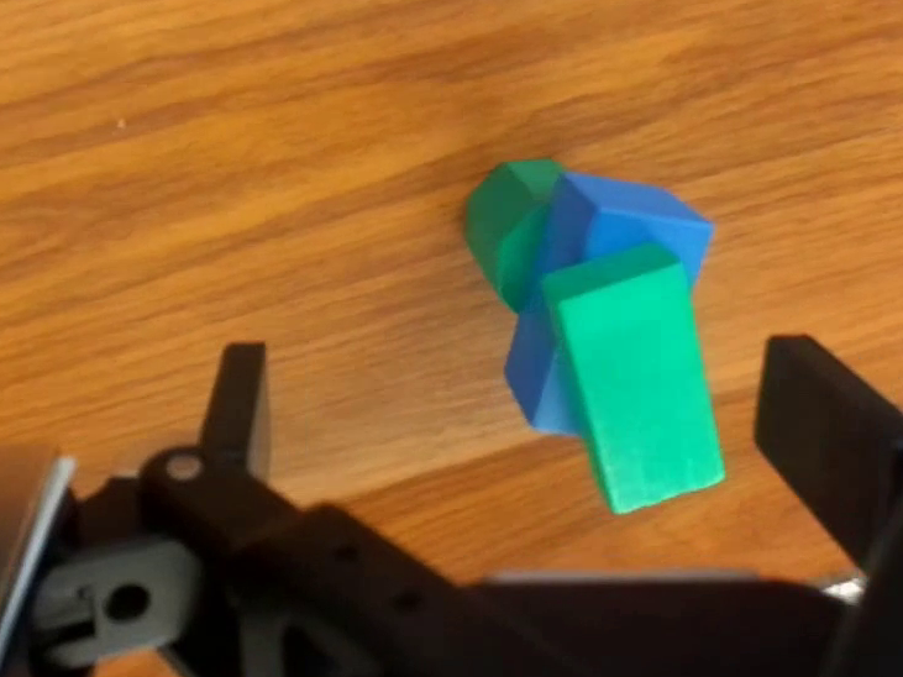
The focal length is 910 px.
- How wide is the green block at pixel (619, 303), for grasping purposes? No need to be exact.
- 3 centimeters
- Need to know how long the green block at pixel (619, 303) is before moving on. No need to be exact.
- 6 centimeters
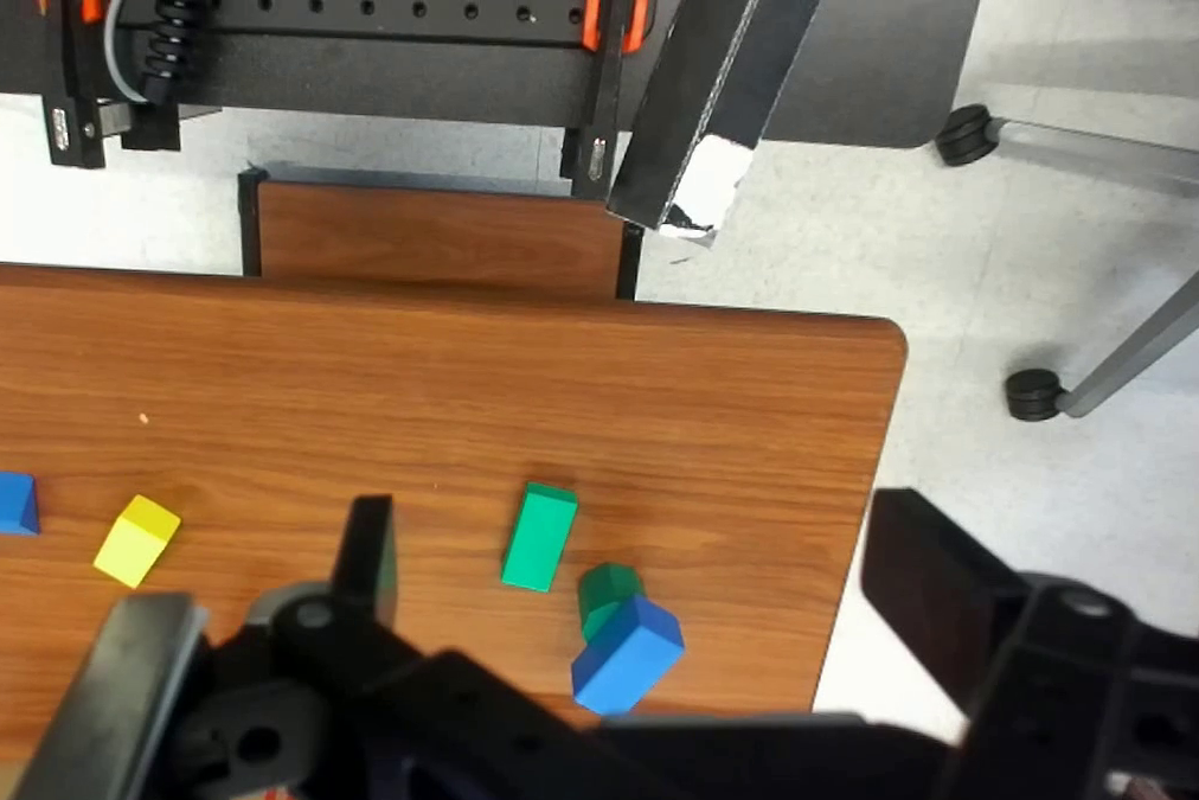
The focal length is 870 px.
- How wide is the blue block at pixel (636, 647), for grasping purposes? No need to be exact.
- 4 centimeters
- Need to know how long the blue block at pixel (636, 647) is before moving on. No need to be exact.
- 7 centimeters
